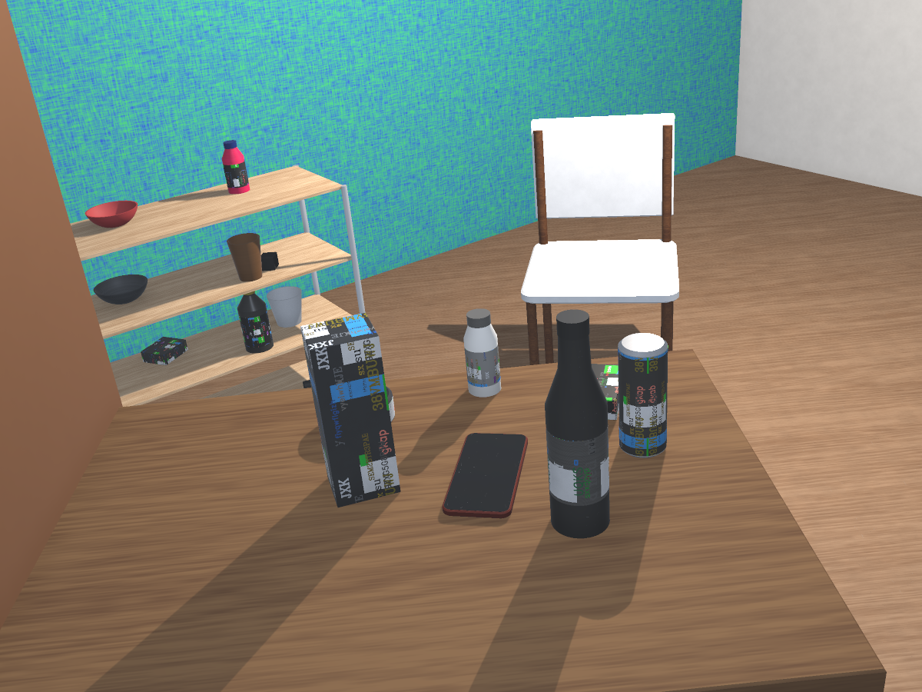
What's the distance to the can @ x=642, y=394 from the camera position? about 101.9 centimeters
Range to the box @ x=352, y=407? about 98.0 centimeters
So how far is the can @ x=642, y=394 from the bottle @ x=577, y=435? about 15.8 centimeters
Give the depth of the bottle @ x=577, y=435 relative to the camera. about 89.0 centimeters
